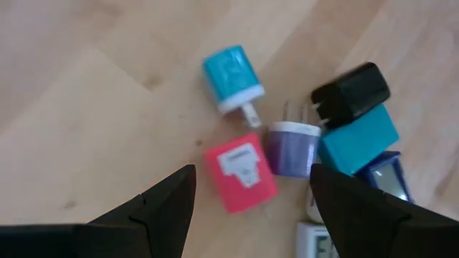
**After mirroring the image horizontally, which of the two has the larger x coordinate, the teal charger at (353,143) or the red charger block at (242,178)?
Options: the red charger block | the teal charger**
the red charger block

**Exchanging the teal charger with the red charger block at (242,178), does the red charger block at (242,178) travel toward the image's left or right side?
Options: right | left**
right

